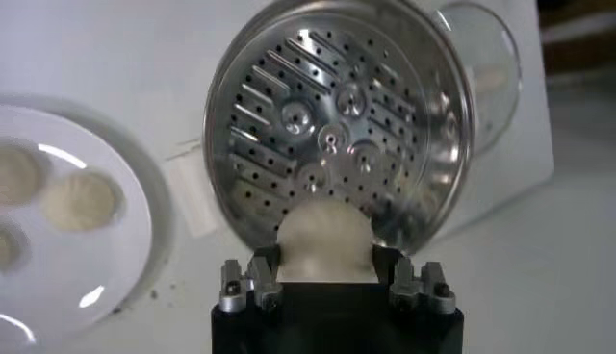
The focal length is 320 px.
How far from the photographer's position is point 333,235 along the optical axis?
0.227m

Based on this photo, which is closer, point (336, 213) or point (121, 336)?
point (336, 213)

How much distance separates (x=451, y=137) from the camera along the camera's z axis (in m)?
0.381

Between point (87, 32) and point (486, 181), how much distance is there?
2.420ft

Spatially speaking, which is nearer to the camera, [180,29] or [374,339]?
[374,339]

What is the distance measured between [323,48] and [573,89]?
4.365ft

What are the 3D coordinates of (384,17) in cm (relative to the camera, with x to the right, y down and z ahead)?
(8.0, -17.6, 34.4)

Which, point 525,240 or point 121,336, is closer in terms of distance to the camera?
point 121,336

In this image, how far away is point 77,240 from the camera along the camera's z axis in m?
0.445

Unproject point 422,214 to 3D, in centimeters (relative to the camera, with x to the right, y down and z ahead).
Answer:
(13.3, 4.4, 38.0)

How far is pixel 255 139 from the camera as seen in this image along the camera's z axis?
0.355m

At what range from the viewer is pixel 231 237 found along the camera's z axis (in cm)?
51.7

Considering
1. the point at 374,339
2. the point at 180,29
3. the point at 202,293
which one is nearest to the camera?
the point at 374,339

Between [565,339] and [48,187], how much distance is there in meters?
0.695

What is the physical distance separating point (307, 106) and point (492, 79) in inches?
14.43

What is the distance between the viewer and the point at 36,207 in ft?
1.388

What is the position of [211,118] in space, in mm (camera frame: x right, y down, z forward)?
(-89, -53, 279)

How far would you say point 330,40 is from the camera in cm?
36.4

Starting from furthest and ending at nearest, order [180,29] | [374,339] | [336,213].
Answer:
[180,29]
[336,213]
[374,339]

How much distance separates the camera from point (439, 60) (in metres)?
0.350

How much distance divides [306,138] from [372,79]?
0.366 feet

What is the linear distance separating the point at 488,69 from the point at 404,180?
1.224 feet

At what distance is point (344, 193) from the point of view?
391mm
